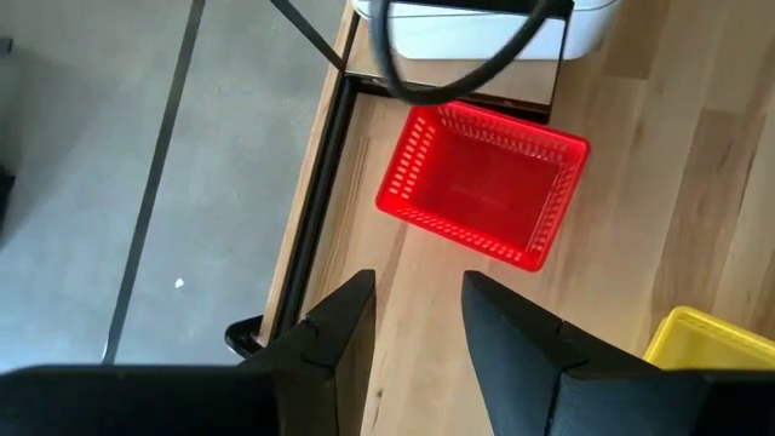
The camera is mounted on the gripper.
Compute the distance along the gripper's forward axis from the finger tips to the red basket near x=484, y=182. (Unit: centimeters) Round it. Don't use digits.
twenty-seven centimetres
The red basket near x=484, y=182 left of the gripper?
no
